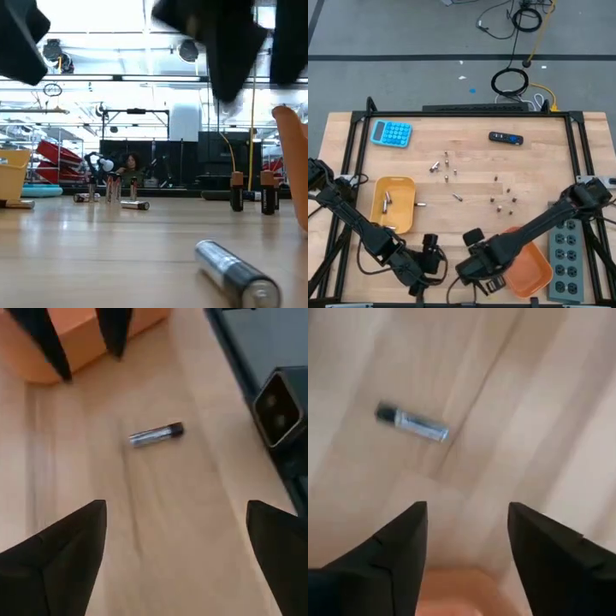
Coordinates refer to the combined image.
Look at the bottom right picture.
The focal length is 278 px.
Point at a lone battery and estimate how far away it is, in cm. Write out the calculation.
Position in the image: (412, 424)
Edge pixels: (376, 409), (447, 436)
Span in pixels = √((447 - 376)² + (436 - 409)²) = 76 px
True span ≈ 4.2 cm
Distance = focal length × true span / span in pixels = 278 × 4.2 / 76 = 15.4 cm
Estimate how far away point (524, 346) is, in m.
0.159
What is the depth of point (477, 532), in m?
0.168
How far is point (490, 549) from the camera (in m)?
0.171
